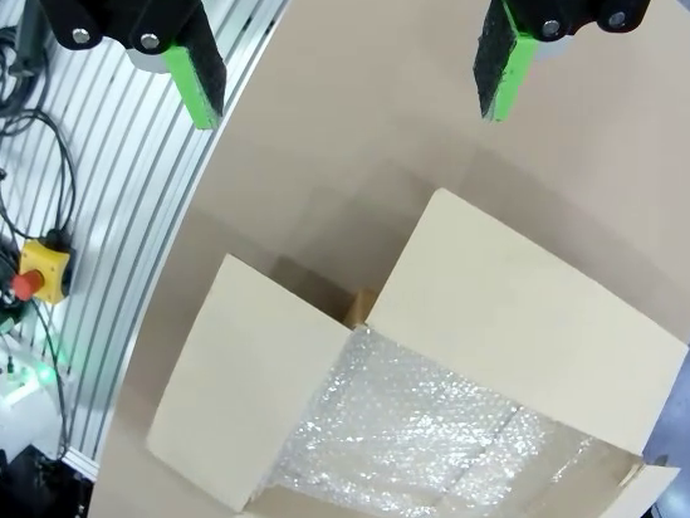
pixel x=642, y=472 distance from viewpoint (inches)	15.3
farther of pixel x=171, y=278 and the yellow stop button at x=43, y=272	yellow stop button at x=43, y=272
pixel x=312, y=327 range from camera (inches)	14.1
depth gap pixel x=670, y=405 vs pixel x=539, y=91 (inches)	42.7
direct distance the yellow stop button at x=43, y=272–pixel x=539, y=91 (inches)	27.5
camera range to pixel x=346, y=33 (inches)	15.6
